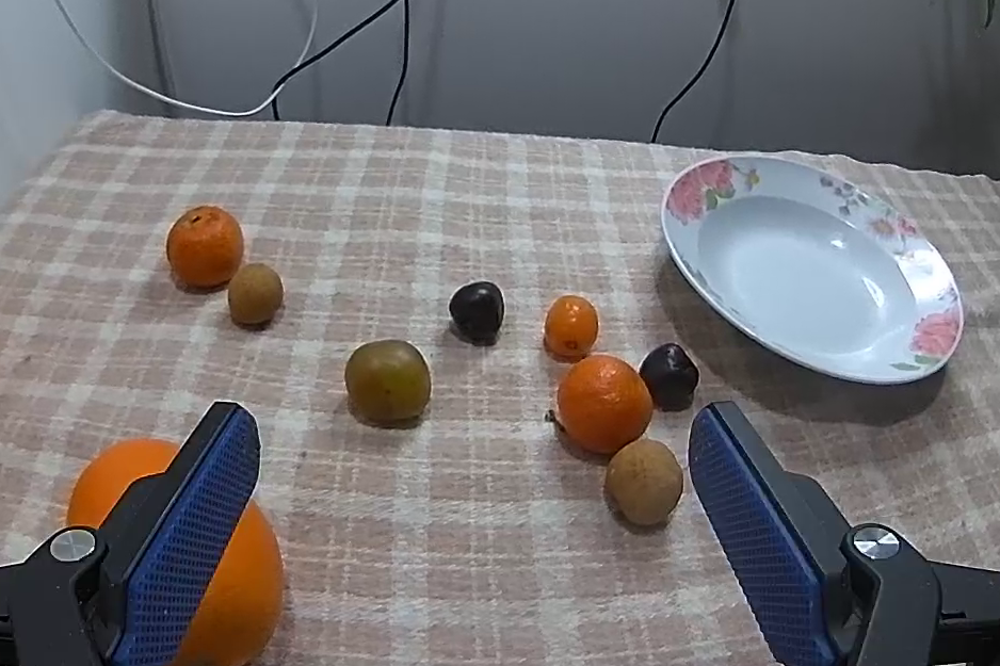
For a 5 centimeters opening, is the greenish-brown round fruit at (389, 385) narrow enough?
yes
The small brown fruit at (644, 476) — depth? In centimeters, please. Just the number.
21.1
